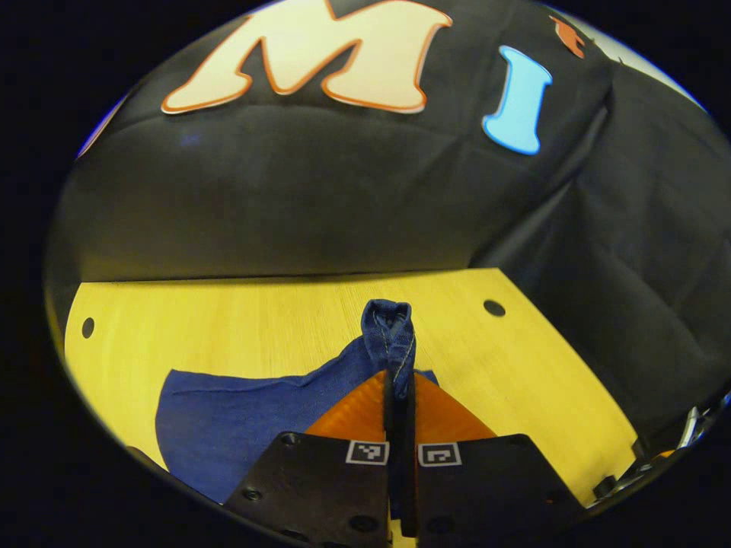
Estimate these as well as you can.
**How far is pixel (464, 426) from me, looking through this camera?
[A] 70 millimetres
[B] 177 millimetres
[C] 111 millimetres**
[A] 70 millimetres

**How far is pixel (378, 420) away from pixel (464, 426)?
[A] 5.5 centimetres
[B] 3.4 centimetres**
[B] 3.4 centimetres

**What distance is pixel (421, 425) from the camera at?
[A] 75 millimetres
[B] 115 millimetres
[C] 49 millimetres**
[A] 75 millimetres

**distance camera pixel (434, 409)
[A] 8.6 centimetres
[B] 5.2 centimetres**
[A] 8.6 centimetres

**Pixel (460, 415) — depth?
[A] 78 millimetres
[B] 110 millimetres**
[A] 78 millimetres

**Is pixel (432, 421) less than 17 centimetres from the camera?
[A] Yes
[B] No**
[A] Yes

